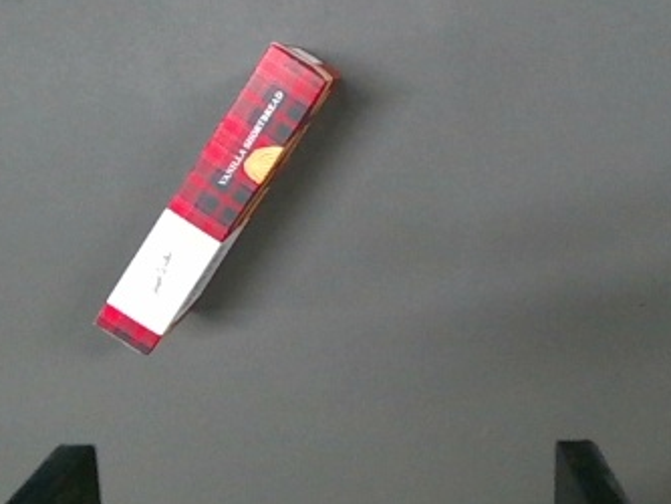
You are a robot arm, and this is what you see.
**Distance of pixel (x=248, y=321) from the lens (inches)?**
Somewhere near 22.7 inches.

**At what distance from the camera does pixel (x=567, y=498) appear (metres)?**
Somewhere near 0.130 metres.

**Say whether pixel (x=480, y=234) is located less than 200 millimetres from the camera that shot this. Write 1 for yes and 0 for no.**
0

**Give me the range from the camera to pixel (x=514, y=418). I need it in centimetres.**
58.3 centimetres from the camera.

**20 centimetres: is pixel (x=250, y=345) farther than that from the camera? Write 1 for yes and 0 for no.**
1

